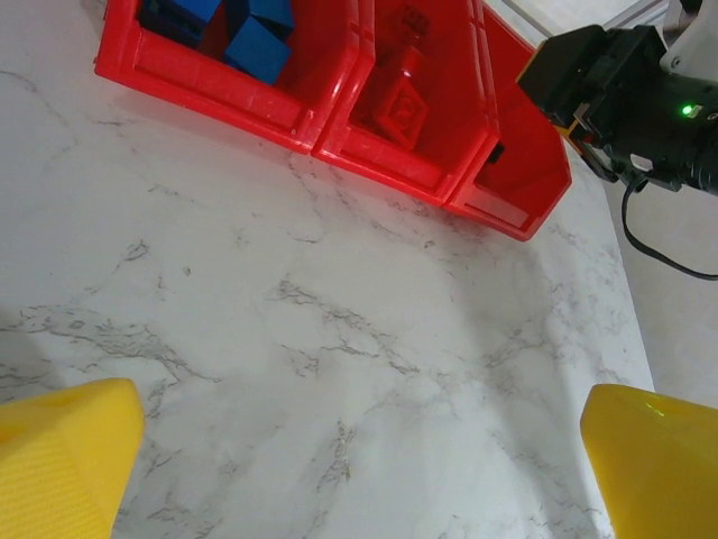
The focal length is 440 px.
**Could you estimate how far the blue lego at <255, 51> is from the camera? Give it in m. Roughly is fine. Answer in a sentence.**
The picture puts the blue lego at <255, 51> at a depth of 0.26 metres.

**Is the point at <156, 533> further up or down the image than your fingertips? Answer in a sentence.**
In the image, the point at <156, 533> appears further down.

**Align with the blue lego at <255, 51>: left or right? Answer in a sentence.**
To center on the blue lego at <255, 51>, the arm must translate left.

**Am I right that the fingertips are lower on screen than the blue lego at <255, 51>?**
Yes.

